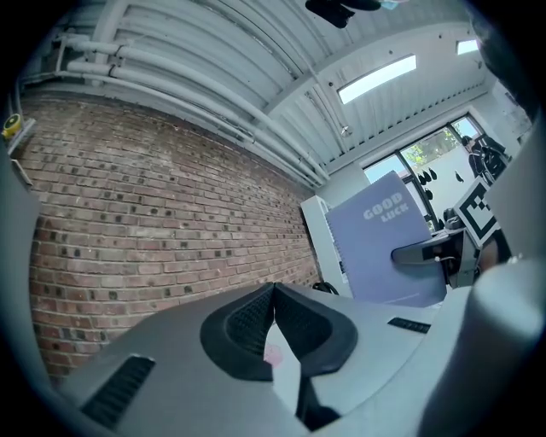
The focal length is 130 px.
* **closest between the surface at (253, 223) and the surface at (305, 320):** surface at (305, 320)
* **the surface at (165, 276) vs the surface at (368, 170) farther:** surface at (368, 170)
* **camera-nearest of the surface at (219, 142) and the surface at (359, 218):** surface at (359, 218)
* **the surface at (331, 119) depth (from camera) (mm):** 1581
